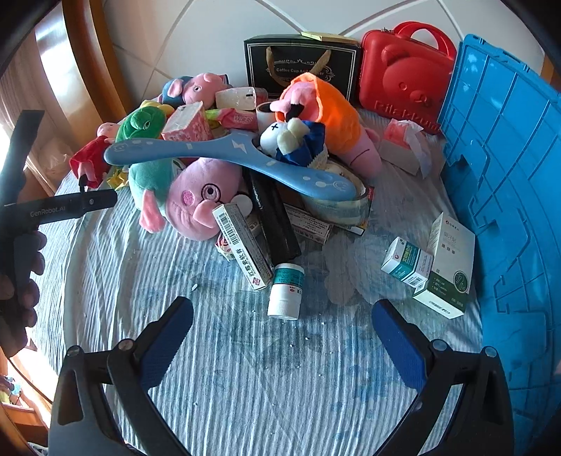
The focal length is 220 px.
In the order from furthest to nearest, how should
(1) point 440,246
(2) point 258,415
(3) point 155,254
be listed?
(3) point 155,254 > (1) point 440,246 > (2) point 258,415

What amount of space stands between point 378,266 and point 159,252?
0.312m

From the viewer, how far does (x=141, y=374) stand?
55 mm

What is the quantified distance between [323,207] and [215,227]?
0.442 ft

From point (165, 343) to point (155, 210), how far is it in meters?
0.219

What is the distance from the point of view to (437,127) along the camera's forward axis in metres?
0.391

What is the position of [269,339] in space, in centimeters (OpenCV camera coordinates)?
(-1.2, 11.6, 22.7)

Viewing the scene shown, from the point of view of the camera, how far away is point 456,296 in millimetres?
200

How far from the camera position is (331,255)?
27.7 centimetres

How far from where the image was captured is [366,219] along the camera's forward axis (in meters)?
0.272

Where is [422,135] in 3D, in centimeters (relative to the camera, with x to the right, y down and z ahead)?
(27.7, -19.8, 31.9)

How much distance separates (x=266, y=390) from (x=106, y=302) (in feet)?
0.885

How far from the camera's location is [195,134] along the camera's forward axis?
26.9cm

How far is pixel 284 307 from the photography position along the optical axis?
8.50 inches

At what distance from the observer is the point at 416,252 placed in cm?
23.3

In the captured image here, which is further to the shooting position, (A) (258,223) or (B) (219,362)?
(A) (258,223)

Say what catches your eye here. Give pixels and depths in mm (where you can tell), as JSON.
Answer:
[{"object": "blue paddle", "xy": [231, 158], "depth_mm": 229}, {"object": "blue crate", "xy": [508, 175]}, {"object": "teal label", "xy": [289, 276], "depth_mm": 231}]

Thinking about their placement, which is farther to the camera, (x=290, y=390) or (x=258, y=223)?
(x=258, y=223)
